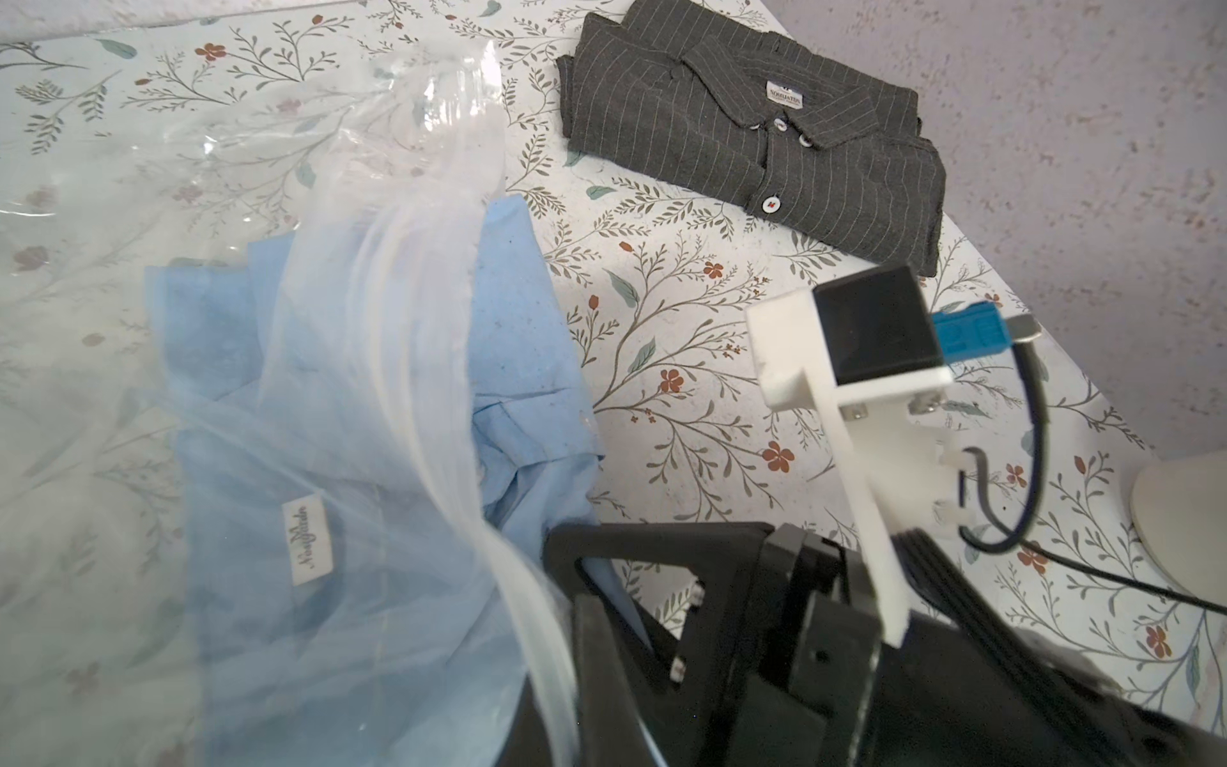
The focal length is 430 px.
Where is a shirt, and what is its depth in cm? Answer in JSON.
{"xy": [700, 100], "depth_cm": 34.6}
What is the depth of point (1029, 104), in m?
0.348
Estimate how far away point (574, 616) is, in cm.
8.6
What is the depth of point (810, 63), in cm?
39.9
